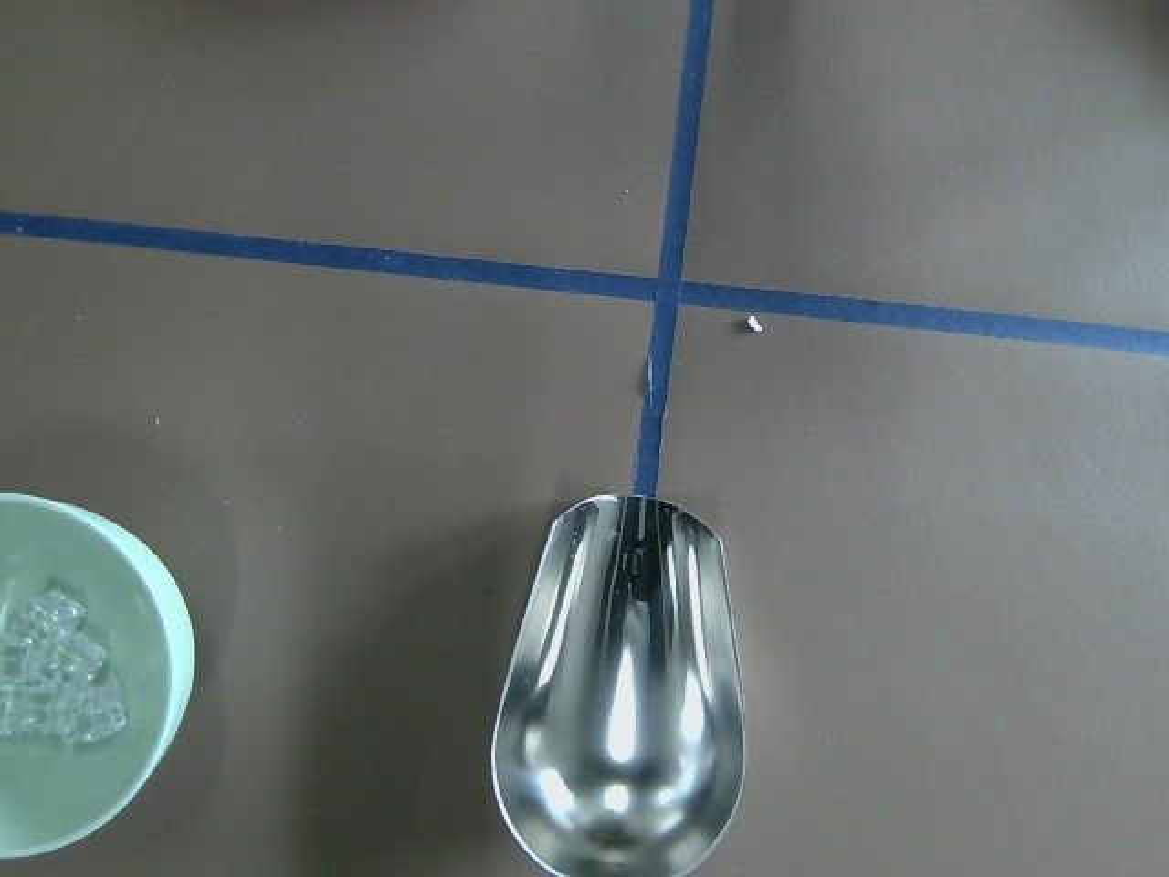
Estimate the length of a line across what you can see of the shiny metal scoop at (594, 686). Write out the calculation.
Physical size ≈ 9.4 cm
Edge pixels: (505, 686), (740, 686)
Size in the image = 740 - 505 = 235 px
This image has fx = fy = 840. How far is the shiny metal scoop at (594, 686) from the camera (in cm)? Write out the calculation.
Depth = focal length * physical size / size in the image = 840 * 9.4 / 235 = 33.6 cm
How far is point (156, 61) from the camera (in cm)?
37.1
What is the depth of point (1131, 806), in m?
0.36
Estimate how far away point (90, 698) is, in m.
0.36
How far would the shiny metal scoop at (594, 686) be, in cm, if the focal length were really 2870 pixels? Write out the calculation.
Depth = focal length * physical size / size in the image = 2870 * 9.4 / 235 = 114.8 cm
